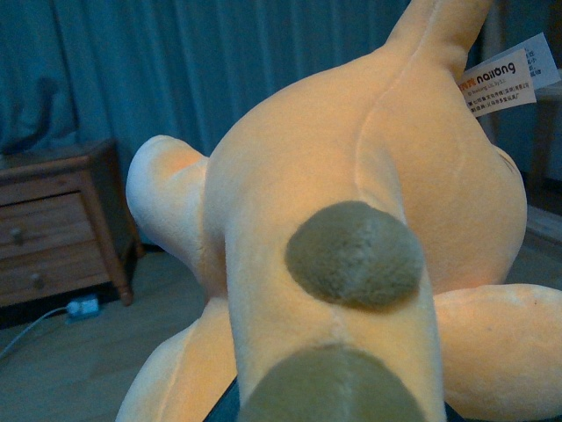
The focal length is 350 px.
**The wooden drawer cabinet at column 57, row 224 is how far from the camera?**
Around 40 inches.

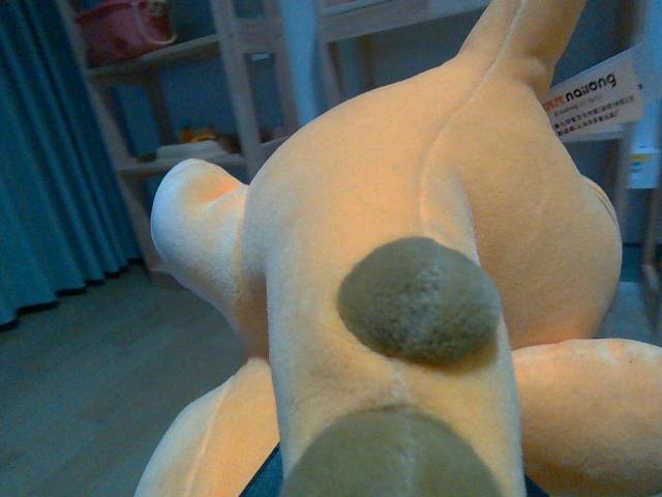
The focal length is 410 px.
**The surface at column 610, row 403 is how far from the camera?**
Around 4 inches.

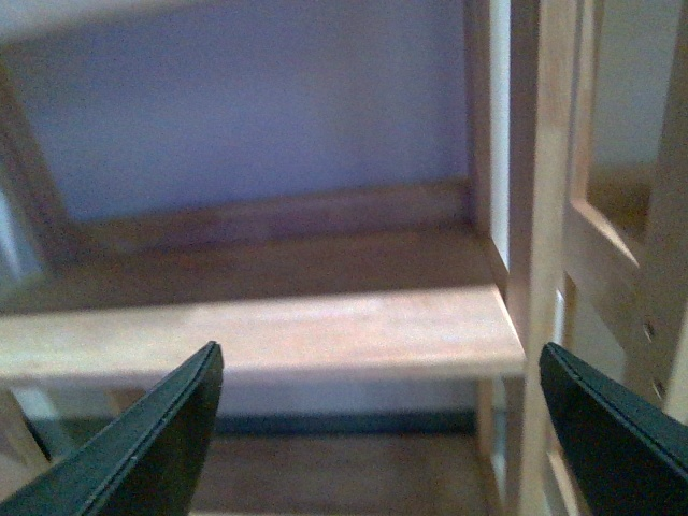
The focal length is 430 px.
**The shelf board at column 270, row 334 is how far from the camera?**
Around 16 inches.

